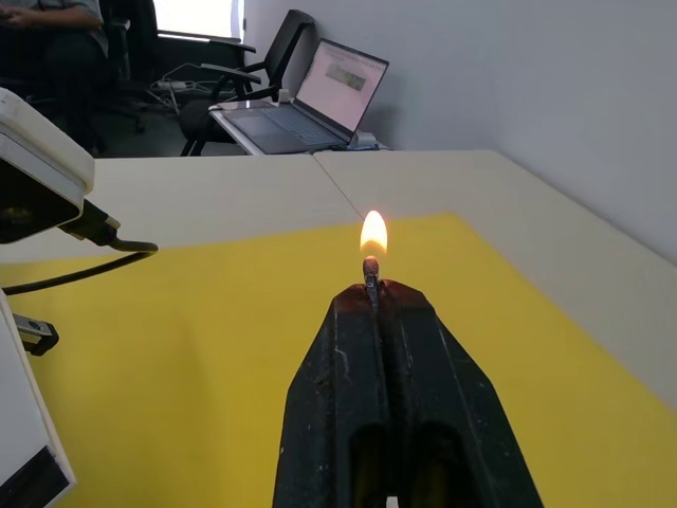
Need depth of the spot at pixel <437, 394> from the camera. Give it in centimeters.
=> 6.3 centimeters
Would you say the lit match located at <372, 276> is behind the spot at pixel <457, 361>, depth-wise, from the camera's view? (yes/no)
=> Yes
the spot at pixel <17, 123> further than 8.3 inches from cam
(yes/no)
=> No
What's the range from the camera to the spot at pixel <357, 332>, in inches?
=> 2.9 inches
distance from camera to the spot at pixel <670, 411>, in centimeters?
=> 32.4 centimeters
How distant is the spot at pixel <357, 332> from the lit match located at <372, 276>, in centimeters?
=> 2.4 centimeters
